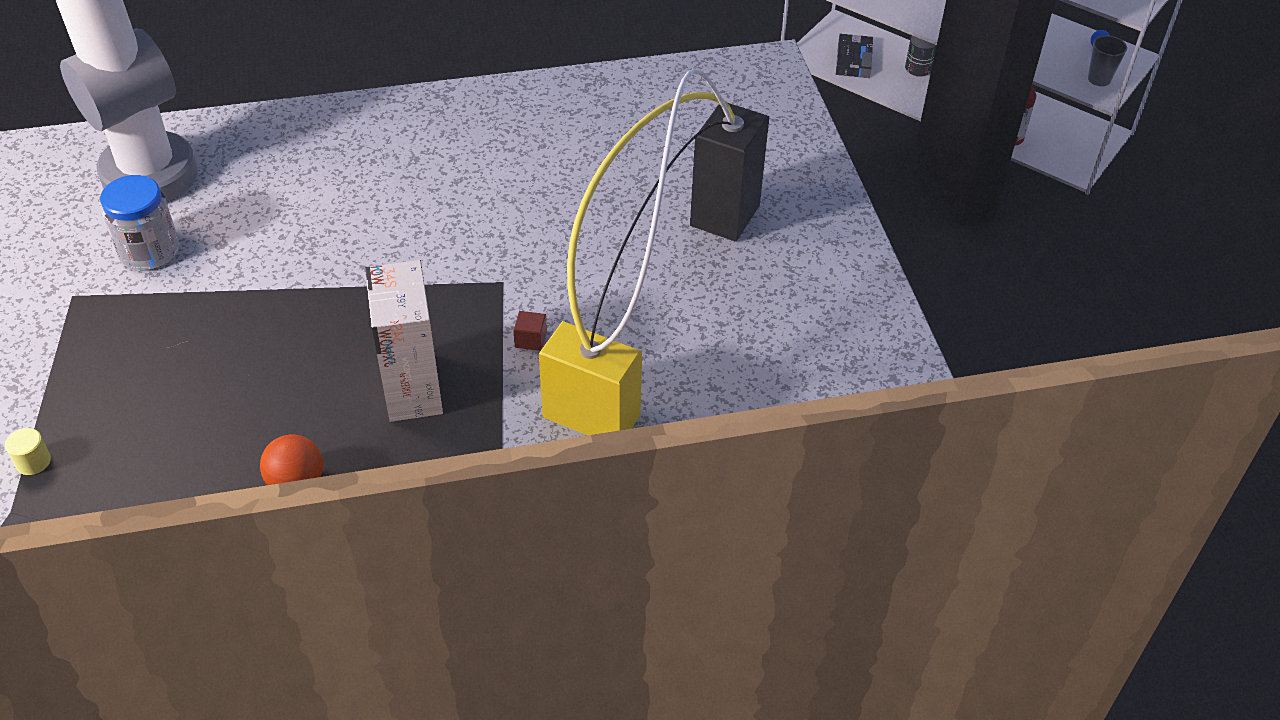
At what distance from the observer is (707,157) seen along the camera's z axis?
1731 millimetres

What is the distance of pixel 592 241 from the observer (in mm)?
1810

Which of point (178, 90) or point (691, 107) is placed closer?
point (691, 107)

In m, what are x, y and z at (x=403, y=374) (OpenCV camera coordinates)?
(-0.262, 0.016, 1.552)

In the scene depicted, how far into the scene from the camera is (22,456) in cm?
152.4

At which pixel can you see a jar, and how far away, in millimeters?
(139, 222), 1701 millimeters

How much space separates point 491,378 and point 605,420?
17.1 cm

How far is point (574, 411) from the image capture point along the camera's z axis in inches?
62.08

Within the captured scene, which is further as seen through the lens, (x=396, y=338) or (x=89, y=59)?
(x=89, y=59)

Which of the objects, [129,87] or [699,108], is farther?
[699,108]

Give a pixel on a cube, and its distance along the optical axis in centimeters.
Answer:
[530,330], 166.1 centimeters

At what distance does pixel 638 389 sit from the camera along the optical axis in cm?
157.5

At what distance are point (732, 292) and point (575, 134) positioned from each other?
36.6 centimetres

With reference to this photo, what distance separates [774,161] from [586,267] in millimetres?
328

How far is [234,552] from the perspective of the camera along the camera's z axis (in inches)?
35.83

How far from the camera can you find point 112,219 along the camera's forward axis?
1.70 meters

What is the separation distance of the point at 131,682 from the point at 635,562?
1.213 feet

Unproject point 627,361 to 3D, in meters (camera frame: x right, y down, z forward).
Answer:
(-0.014, 0.002, 1.523)

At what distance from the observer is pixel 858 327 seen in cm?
171.8
